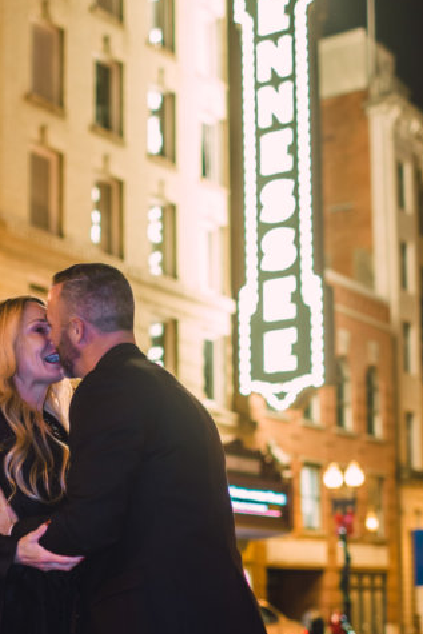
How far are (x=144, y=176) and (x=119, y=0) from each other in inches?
197

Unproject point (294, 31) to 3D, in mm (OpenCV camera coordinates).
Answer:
(2218, -7691, 33643)

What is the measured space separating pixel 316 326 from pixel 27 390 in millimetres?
29177

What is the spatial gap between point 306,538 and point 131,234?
42.7 ft

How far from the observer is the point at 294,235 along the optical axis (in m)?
33.0

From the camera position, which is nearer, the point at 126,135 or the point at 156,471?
the point at 156,471

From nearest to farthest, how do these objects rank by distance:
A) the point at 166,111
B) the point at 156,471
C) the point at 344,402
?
the point at 156,471, the point at 166,111, the point at 344,402

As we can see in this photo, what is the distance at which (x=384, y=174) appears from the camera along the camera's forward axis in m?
50.2

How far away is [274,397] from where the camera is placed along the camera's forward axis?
33.8 metres

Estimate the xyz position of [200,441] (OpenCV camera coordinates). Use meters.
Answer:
(-0.03, 0.35, 3.34)

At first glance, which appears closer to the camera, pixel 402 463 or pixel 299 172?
pixel 299 172

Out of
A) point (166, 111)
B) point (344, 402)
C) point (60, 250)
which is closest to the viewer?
point (60, 250)

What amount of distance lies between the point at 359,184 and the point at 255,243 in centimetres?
1797

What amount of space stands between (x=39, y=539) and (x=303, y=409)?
38.0 m

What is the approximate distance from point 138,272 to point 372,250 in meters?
18.9

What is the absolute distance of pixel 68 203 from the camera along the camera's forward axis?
3136 cm

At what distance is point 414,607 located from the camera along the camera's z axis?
46.4m

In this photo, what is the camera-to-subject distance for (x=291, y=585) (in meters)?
40.9

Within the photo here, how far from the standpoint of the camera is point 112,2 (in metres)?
34.7

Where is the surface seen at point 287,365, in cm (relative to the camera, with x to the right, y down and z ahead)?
(209, 133, 3332)

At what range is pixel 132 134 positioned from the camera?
112ft

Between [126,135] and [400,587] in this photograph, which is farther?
[400,587]

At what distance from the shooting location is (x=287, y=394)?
33404 millimetres
